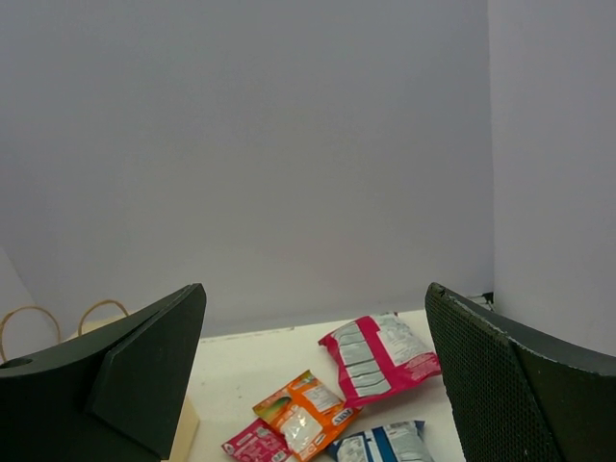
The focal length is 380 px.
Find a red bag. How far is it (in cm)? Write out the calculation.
Pixel: (380, 351)
Opposite edges: (337, 375), (418, 337)
Span in pixels = √((418 − 337)² + (375 − 337)²) = 89 px
True span ≈ 17.4 cm
Depth = focal length × true span ÷ span in pixels = 380 × 17.4 ÷ 89 = 74.3 cm
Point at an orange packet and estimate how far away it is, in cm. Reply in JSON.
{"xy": [306, 413], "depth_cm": 66.5}
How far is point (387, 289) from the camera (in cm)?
94.0
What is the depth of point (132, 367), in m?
0.09
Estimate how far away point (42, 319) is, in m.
1.04
